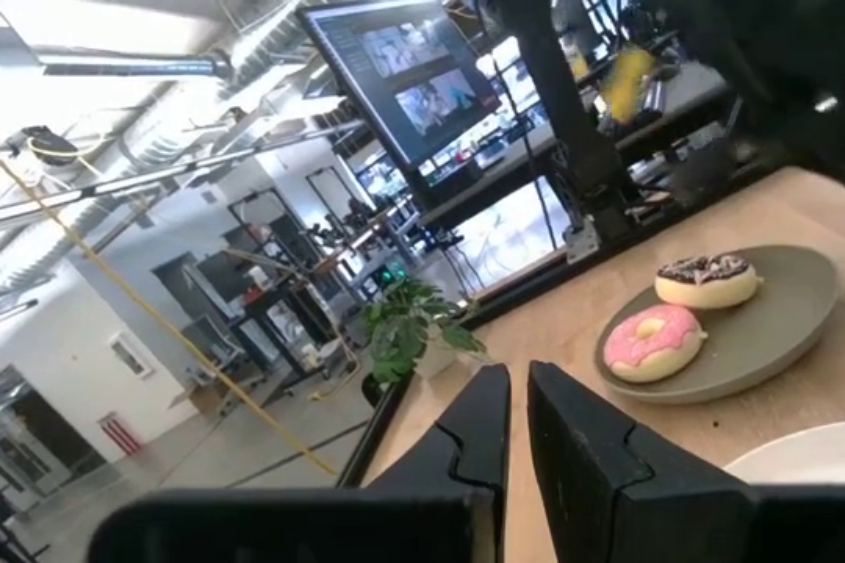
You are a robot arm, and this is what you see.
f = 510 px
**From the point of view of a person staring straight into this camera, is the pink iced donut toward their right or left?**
Left

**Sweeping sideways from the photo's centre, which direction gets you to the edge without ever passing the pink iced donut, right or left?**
Left

